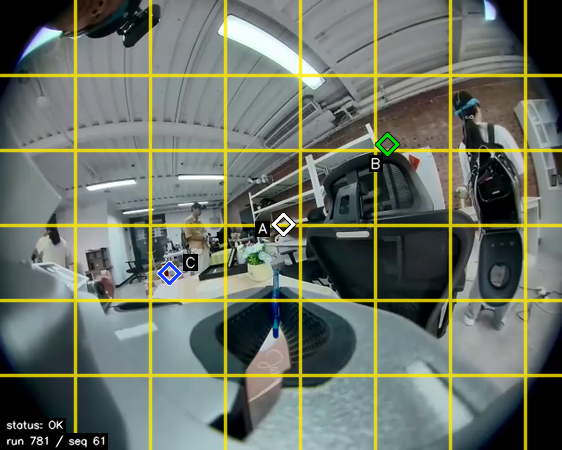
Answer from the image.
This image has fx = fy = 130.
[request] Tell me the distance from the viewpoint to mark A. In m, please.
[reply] 2.62 m
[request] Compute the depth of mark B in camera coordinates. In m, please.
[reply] 1.54 m
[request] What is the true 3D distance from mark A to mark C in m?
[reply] 2.03 m
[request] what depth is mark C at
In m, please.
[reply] 1.30 m
